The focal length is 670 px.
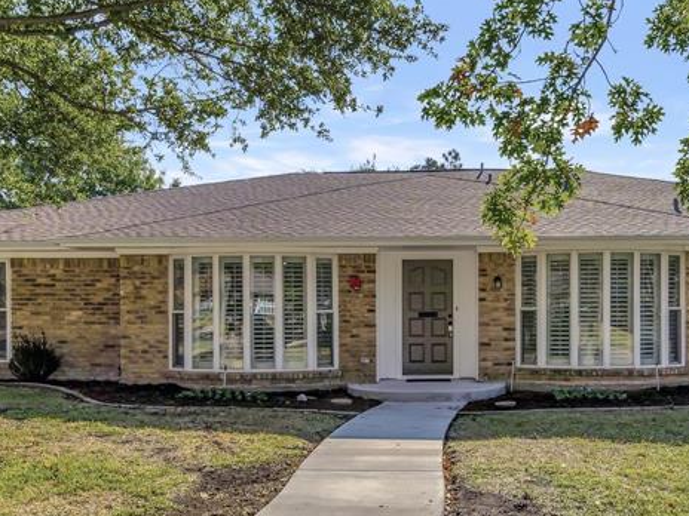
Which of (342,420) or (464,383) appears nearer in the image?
(342,420)

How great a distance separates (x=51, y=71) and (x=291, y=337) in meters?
5.44

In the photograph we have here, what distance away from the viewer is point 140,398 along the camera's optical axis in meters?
10.8

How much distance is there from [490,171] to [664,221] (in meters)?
6.09

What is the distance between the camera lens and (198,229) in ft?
38.4

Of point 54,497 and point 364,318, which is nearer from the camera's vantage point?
point 54,497

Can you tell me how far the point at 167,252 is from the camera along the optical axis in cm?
1175

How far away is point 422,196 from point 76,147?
6.30 meters

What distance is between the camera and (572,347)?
10.8 m

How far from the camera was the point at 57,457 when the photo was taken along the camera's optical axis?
691cm

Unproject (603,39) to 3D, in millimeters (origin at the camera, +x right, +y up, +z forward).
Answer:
(2309, 1917, 5816)

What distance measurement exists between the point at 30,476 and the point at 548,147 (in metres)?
5.47

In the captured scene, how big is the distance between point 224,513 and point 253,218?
776cm

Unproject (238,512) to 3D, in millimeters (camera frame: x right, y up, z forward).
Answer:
(-803, -2007, 5239)

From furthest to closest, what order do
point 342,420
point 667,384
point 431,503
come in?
point 667,384 → point 342,420 → point 431,503

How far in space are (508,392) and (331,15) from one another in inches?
247

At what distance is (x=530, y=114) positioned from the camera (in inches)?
226

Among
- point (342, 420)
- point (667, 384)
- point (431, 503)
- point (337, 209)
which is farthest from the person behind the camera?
point (337, 209)

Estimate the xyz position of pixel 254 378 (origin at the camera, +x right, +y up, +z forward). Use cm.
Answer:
(-145, -208, 1146)

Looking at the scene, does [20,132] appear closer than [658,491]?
No

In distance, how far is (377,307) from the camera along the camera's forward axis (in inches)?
450

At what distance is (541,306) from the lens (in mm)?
10966

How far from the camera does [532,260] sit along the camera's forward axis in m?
11.1
